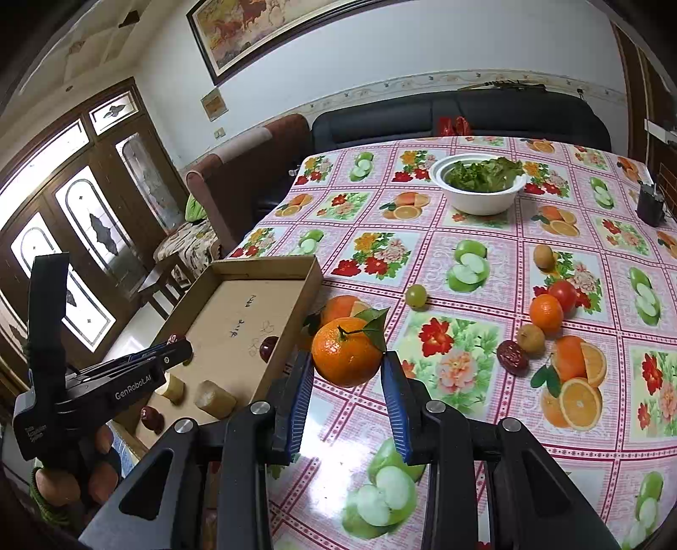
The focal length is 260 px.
1. Compute the depth of the date at [513, 356] in camera coordinates. No need to be exact.
171 millimetres.
2. How far apart are the leafy orange mandarin at [346, 353] and the green grape at [416, 295] in real space, point to point? No need to be exact.
154 millimetres.
3. How much is the distance from the spot at pixel [566, 348] to the date at [513, 356]? No need to be exact.
66 millimetres.
4. What distance is the green grape at [416, 295] from the camera at? No need to be exact.
252 millimetres.
